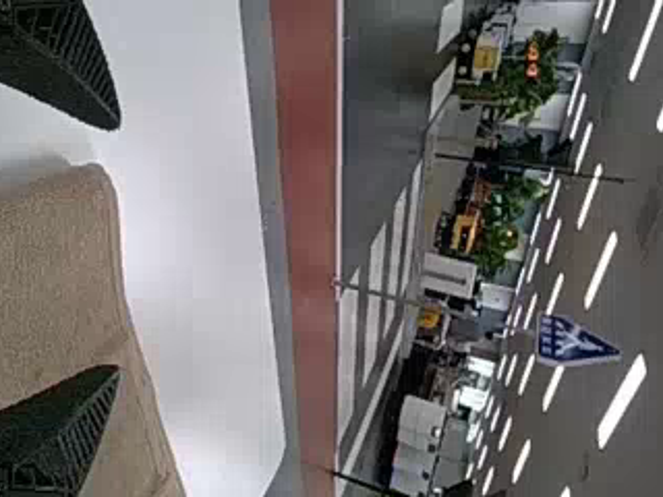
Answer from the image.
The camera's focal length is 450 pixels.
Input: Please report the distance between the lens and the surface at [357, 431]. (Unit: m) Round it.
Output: 5.8 meters
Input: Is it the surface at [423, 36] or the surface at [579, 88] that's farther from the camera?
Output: the surface at [579, 88]
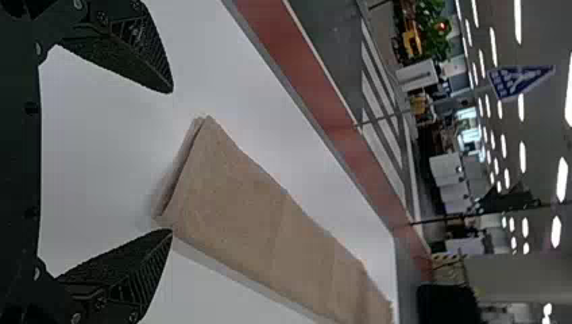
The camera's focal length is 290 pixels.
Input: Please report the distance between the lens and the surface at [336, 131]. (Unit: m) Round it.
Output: 3.3 meters
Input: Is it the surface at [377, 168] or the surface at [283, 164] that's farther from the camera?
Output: the surface at [377, 168]
